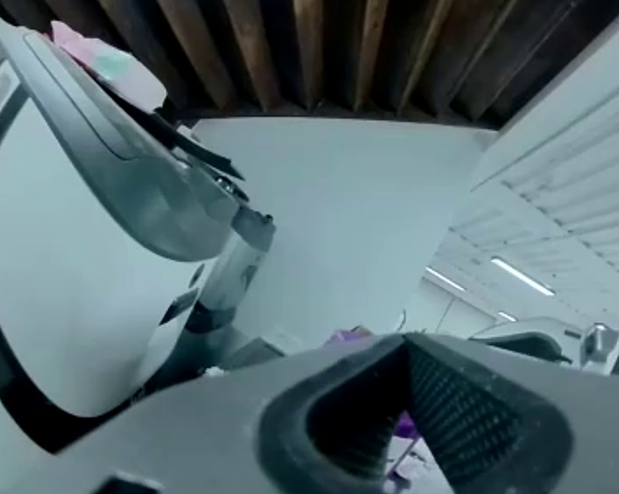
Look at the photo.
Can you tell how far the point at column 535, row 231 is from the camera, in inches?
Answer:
87.1
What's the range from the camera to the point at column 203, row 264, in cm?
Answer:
54.3
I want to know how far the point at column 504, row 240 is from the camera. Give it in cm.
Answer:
289.5
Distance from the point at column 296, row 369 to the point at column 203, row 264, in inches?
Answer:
19.6
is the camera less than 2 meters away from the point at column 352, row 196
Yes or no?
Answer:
yes
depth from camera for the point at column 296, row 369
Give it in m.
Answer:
0.089
